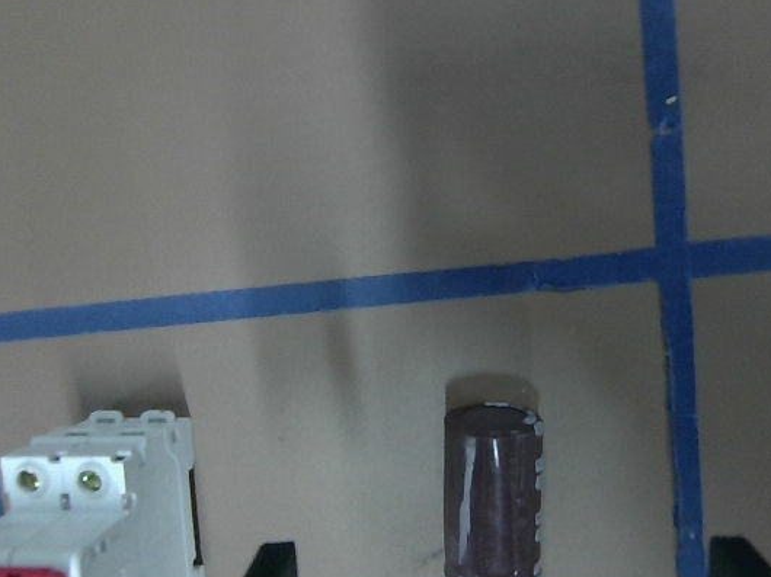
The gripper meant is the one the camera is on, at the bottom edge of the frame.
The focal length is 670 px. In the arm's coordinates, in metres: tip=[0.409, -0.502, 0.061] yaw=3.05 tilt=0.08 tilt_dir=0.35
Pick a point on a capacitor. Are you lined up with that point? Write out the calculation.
Capacitor: pixel (493, 441)
Where the gripper would land: (496, 493)
Offset right in the image ≈ 0.000 m
Offset up in the image ≈ 0.015 m
Image right, in the arm's axes = (cos(yaw), sin(yaw)) = (cos(3.05), sin(3.05)) = (-0.996, 0.091)
Image up, in the arm's axes = (-sin(yaw), cos(yaw)) = (-0.091, -0.996)
Move = offset right · image right + offset up · image up = 0.000 · (-0.996, 0.091) + 0.015 · (-0.091, -0.996) = (-0.001, -0.015) m
Goal = tip + move = (0.409, -0.502) + (-0.001, -0.015) = (0.408, -0.517) m
Distance to move = √((-0.001)² + (-0.015)²) = 0.015 m
Lined up (within 0.02 m)? 0.015 < 0.02, so yes
